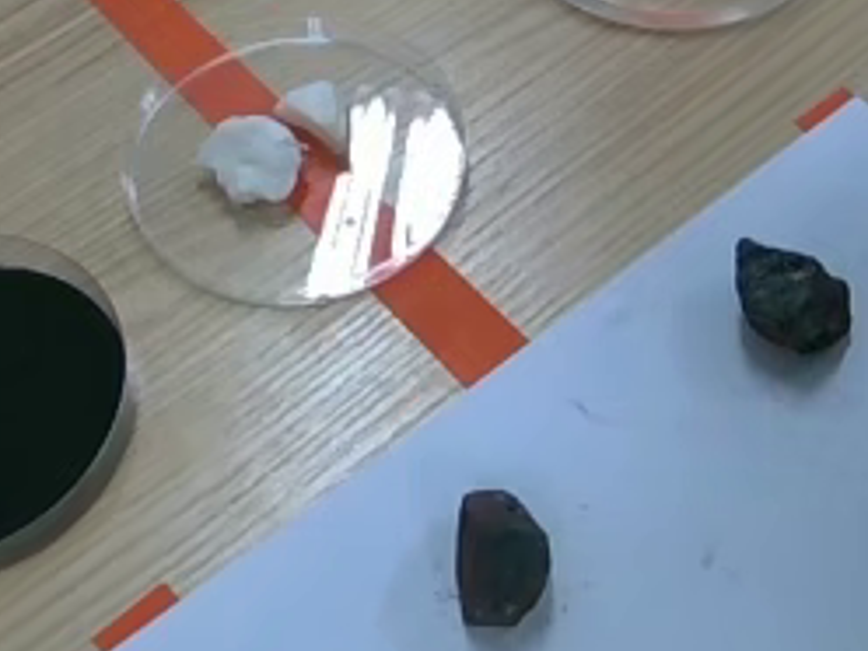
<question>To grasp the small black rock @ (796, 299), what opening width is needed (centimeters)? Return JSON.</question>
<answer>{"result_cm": 2.3}</answer>
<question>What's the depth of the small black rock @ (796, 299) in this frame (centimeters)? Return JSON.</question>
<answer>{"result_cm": 29.7}</answer>
